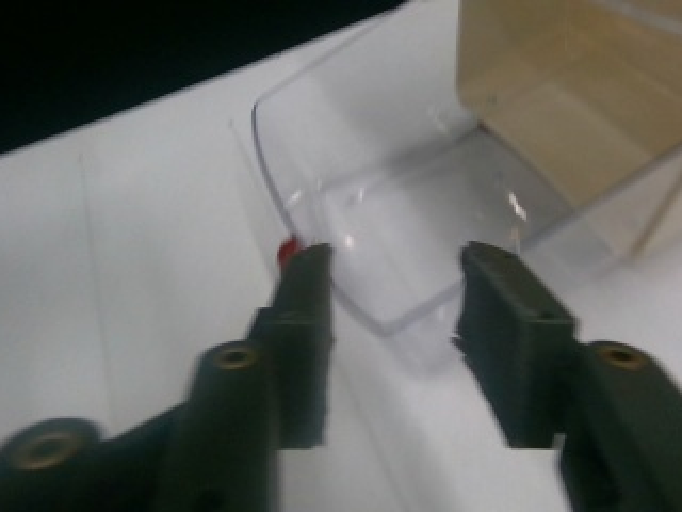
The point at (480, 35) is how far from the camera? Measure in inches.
around 8.8 inches

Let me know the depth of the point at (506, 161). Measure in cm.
around 23.0 centimetres

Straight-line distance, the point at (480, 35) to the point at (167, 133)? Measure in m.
around 0.192 metres

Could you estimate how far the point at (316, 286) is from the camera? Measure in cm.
around 8.9 centimetres

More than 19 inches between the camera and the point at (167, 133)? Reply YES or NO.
NO

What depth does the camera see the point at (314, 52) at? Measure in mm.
around 317 millimetres

